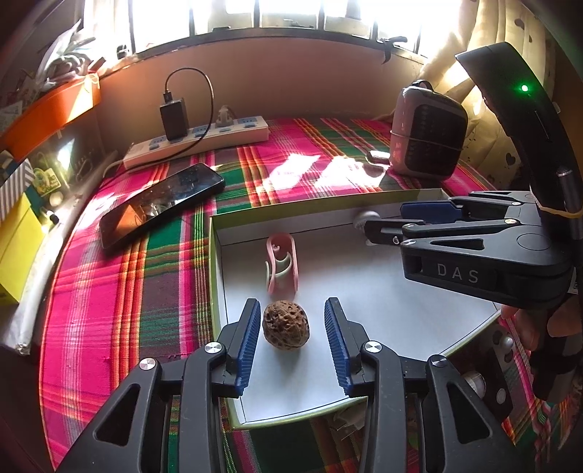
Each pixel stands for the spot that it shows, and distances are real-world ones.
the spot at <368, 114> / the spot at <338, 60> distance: 16.2 cm
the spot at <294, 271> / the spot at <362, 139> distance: 33.0 cm
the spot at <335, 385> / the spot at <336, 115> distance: 53.7 cm
